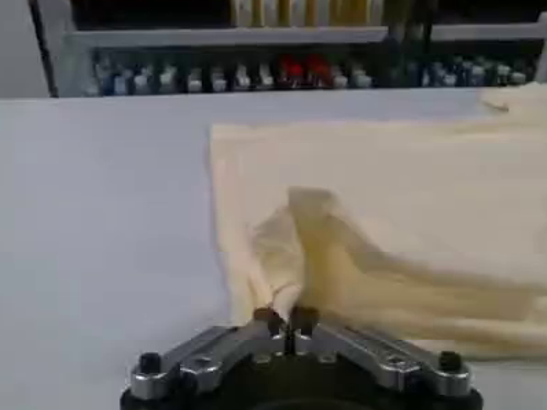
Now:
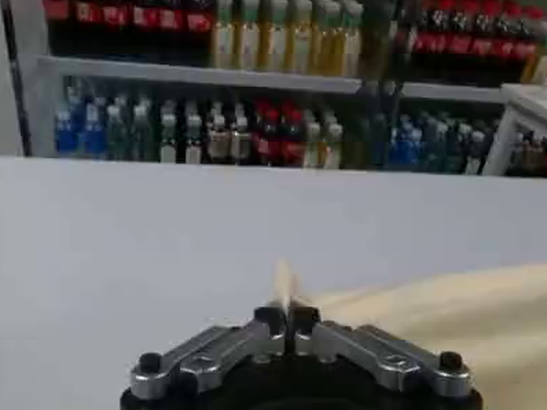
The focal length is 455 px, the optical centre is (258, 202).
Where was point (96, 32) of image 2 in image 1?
[119, 1]
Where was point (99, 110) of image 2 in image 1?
[127, 82]
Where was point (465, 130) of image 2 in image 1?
[503, 71]
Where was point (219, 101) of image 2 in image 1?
[243, 63]
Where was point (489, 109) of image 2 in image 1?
[529, 49]
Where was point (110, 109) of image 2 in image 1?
[137, 79]
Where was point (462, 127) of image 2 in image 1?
[500, 69]
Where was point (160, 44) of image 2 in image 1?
[180, 8]
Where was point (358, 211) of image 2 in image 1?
[377, 122]
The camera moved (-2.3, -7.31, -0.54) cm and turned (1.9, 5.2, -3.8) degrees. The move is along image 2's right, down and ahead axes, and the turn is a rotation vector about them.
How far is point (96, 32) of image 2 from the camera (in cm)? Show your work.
In image 1: (119, 1)
Lens distortion: small
Corrected for the turn = (119, 1) rotated by (-1.9, -5.2, 3.8) degrees = (88, 3)
Disparity in y = 3 - 32 = -29 px
Pixels from centre = 3 - 202 = -199 px
Depth = (focal length · move down - pixels from centre · move ahead) / disparity = (455 · (-7.31) - (-199) · (-0.54)) / (-29) = (-3326.05 - 107.46) / (-29) = -3433.51 / (-29) = 118.4 cm
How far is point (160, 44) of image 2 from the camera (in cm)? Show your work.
In image 1: (180, 8)
Lens distortion: small
Corrected for the turn = (180, 8) rotated by (-1.9, -5.2, 3.8) degrees = (151, 16)
Disparity in y = 16 - 44 = -28 px
Pixels from centre = 16 - 202 = -186 px
Depth = (focal length · move down - pixels from centre · move ahead) / disparity = (455 · (-7.31) - (-186) · (-0.54)) / (-28) = (-3326.05 - 100.44) / (-28) = -3426.49 / (-28) = 122.4 cm
